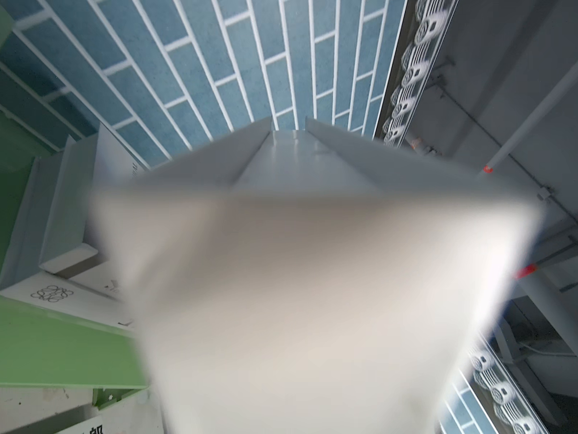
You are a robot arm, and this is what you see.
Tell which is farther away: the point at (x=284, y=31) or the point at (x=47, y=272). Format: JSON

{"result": "point at (x=284, y=31)"}

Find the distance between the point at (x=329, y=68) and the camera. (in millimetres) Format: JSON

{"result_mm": 446}

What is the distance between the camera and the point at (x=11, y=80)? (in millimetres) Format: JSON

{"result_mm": 291}

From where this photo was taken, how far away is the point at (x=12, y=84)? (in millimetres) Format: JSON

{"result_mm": 293}

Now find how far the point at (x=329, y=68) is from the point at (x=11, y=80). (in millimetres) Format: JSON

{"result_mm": 430}

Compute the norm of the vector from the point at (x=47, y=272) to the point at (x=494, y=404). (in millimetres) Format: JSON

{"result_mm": 953}

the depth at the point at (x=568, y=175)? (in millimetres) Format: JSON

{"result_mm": 2073}

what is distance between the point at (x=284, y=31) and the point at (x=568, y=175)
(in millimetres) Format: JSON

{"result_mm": 2880}

